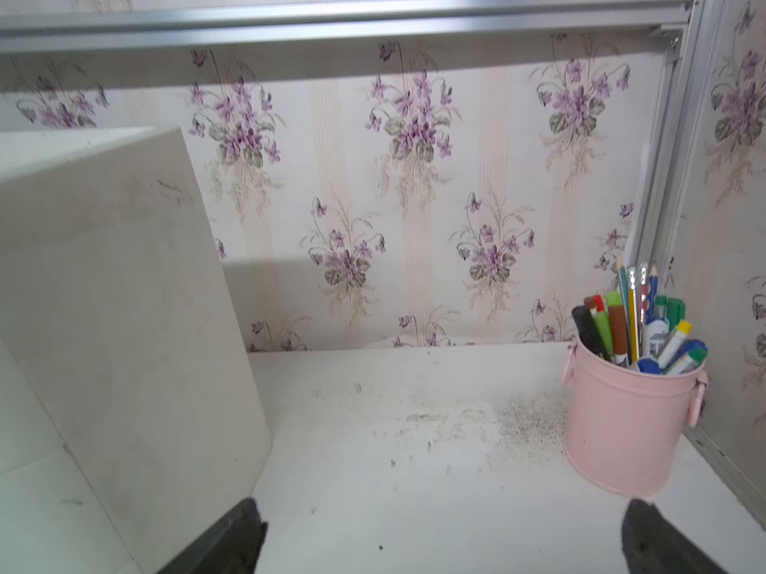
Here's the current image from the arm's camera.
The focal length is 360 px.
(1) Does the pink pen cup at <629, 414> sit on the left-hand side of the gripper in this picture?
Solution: no
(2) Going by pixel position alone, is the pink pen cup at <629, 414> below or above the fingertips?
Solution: Above.
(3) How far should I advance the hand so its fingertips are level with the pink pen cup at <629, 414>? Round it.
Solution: Approximately 0.16 m.
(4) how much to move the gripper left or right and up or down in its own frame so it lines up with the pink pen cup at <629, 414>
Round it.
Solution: 0.15 m right; 0.10 m down.
